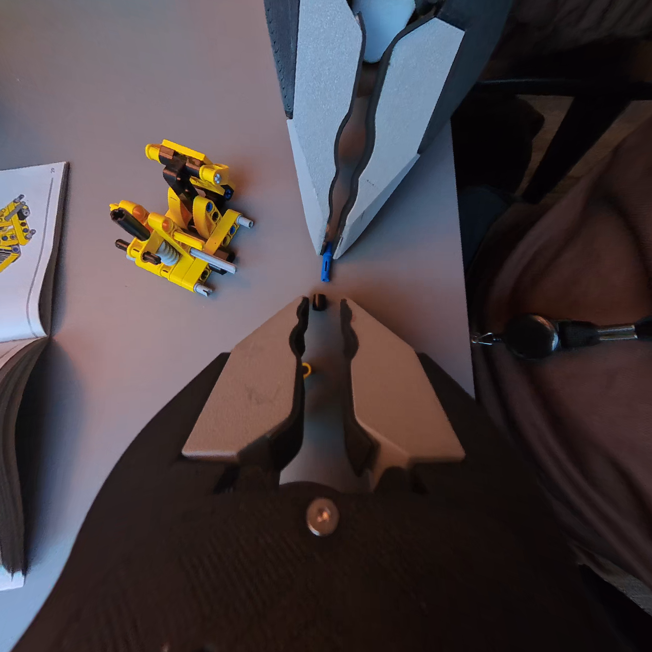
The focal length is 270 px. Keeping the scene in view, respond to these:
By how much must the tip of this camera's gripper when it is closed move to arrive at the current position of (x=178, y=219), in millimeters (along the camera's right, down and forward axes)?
(-85, -47, 6)

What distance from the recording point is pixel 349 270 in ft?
0.528

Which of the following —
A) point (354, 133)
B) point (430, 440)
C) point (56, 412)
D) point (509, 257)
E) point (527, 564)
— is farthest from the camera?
point (509, 257)

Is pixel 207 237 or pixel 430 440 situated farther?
pixel 207 237

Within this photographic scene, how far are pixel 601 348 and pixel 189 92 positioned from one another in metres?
0.322

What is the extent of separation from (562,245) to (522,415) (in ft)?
0.433

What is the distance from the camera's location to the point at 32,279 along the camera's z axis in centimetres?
15.8

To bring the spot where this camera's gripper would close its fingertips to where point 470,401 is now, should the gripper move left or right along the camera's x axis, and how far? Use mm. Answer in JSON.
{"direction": "right", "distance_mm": 41}

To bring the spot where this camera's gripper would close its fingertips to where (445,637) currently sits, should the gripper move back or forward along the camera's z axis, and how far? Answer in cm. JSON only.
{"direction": "back", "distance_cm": 11.5}

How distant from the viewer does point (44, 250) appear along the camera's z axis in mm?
164

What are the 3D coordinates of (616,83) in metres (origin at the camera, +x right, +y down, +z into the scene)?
(0.264, -0.221, 0.249)

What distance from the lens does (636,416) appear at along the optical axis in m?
0.153

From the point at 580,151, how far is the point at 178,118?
0.468 metres

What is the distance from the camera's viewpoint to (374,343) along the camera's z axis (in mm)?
99

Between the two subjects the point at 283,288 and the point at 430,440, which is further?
the point at 283,288

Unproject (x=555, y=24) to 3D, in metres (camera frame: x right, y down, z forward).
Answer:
(0.181, -0.237, 0.216)

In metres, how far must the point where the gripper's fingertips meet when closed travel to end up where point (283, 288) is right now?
0.026

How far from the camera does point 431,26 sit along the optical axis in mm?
103

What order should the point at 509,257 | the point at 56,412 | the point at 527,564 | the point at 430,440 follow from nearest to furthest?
the point at 527,564 < the point at 430,440 < the point at 56,412 < the point at 509,257

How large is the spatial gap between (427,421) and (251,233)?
146mm

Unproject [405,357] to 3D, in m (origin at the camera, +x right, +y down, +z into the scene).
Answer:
(0.027, 0.011, 0.093)

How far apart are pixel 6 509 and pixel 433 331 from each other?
0.726 ft

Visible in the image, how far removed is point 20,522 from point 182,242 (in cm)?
15.4

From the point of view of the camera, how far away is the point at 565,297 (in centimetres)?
19.0

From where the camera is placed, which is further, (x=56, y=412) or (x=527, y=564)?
(x=56, y=412)

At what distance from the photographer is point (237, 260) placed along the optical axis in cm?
16.4

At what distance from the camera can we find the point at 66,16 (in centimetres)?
21.7
